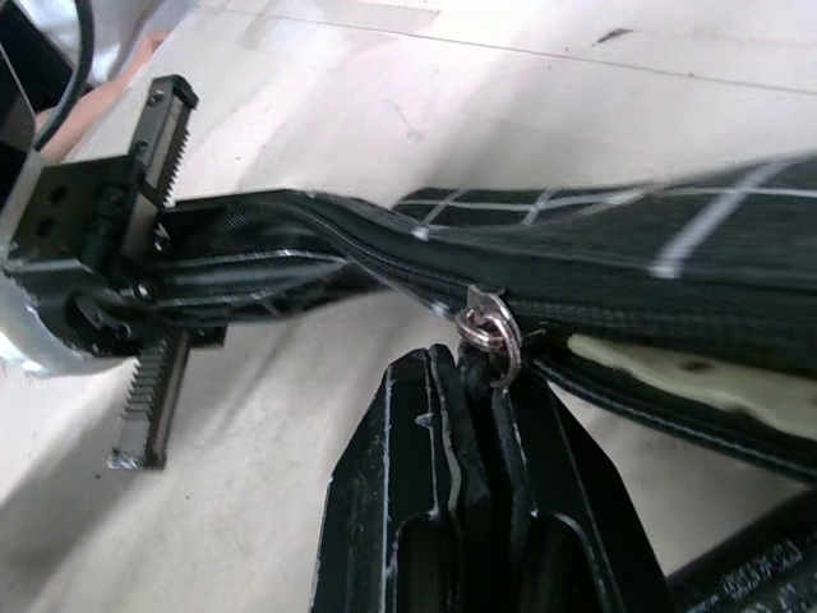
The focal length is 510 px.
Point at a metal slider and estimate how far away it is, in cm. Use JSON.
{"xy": [487, 325], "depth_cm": 7.8}
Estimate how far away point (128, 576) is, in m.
0.208
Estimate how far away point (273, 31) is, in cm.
37.8
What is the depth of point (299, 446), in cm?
19.4
